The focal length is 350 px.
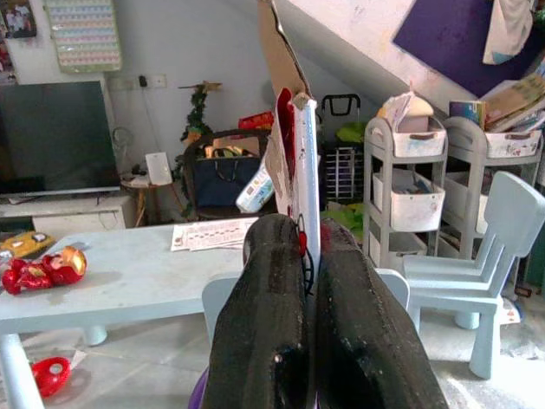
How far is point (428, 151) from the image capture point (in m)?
1.360

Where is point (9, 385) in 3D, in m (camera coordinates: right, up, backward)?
(-0.665, -0.458, -0.900)

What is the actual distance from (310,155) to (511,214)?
4.129 feet

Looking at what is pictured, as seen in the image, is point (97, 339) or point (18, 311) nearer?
point (18, 311)

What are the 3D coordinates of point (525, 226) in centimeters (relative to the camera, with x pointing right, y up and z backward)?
(72.5, -6.3, -100.5)

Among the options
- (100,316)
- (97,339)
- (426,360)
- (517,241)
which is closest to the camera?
(426,360)

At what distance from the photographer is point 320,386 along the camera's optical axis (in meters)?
0.065

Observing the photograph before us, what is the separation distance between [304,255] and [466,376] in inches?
53.68

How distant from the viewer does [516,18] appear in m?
1.376

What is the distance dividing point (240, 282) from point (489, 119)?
1.628 metres

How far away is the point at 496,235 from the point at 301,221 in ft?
4.309

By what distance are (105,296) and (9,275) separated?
0.837 ft

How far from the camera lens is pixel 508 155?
1306 millimetres

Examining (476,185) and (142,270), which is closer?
(142,270)

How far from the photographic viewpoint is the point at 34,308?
87.0 cm

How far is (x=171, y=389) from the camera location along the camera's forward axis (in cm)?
115.4

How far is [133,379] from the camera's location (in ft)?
3.934

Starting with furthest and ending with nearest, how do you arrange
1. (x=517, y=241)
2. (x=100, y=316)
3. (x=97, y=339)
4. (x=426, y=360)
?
(x=97, y=339)
(x=517, y=241)
(x=100, y=316)
(x=426, y=360)

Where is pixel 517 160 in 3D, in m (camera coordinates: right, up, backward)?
(0.917, 0.164, -1.312)

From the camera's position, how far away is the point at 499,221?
1.163m

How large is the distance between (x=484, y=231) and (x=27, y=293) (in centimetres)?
153.3

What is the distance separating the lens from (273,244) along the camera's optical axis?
0.073 meters

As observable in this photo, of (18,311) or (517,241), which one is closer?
(18,311)
